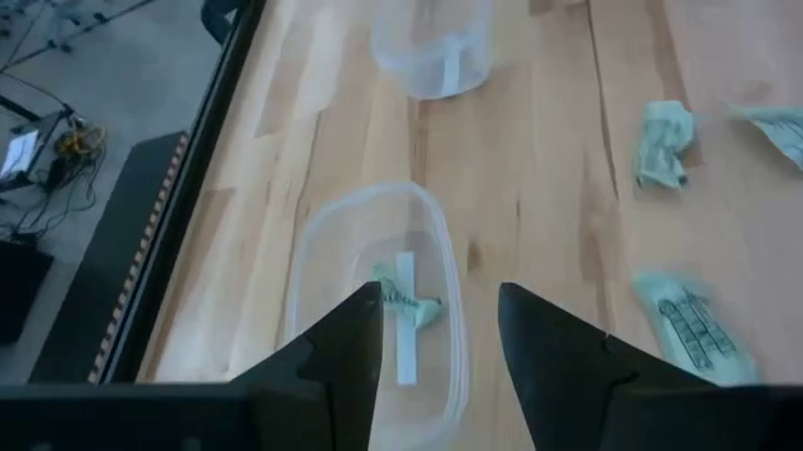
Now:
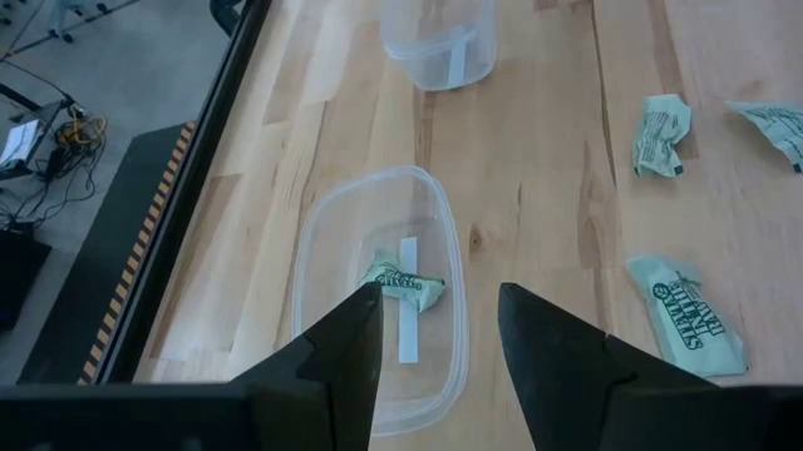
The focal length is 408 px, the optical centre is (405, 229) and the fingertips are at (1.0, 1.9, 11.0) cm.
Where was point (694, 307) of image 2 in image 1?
[701, 324]
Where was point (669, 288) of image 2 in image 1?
[675, 305]
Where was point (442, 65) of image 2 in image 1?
[436, 73]
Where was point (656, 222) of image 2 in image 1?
[661, 234]
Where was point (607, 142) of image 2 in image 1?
[608, 151]
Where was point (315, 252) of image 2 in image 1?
[311, 266]
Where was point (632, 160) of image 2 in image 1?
[634, 170]
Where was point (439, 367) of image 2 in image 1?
[439, 390]
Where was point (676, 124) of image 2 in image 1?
[679, 132]
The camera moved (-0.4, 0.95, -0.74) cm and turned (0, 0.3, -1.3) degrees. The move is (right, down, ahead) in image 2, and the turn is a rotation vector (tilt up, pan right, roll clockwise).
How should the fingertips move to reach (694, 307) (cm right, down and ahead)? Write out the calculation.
Same point in image 1: (701, 324)
Lens distortion: small
With the camera's turn undone = (701, 324) rotated by (0, -0.3, 1.3) degrees = (696, 330)
Shift in y = 330 − 307 = 23 px
Pixels from centre = 330 − 229 = 101 px
Depth = (focal length × move down − pixels from centre × move ahead) ÷ shift = (408 × 0.95 − 101 × (-0.74)) ÷ 23 = (387.6 − (-74.74)) ÷ 23 = 462.34 ÷ 23 = 20.1 cm
Right of the camera ≈ 14.4 cm
Down from the camera ≈ 3.9 cm
From the fingertips = (right, down, depth) − fingertips = (14.4, 3.9, 20.1) − (1.0, 1.9, 11.0) = (13.4, 2.0, 9.1) cm
Between the fingers? no
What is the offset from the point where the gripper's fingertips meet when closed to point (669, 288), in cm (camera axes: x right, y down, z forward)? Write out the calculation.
Same point in image 1: (675, 305)
Lens distortion: small
With the camera's turn undone = (675, 305) rotated by (0, -0.3, 1.3) degrees = (670, 311)
Shift in y = 311 − 288 = 23 px
Pixels from centre = 311 − 229 = 82 px
Depth = (focal length × move down − pixels from centre × move ahead) ÷ shift = (408 × 0.95 − 82 × (-0.74)) ÷ 23 = (387.6 − (-60.68)) ÷ 23 = 448.28 ÷ 23 = 19.5 cm
Right of the camera ≈ 12.8 cm
Down from the camera ≈ 2.9 cm
From the fingertips = (right, down, depth) − fingertips = (12.8, 2.9, 19.5) − (1.0, 1.9, 11.0) = (11.8, 1.0, 8.5) cm
Between the fingers? no
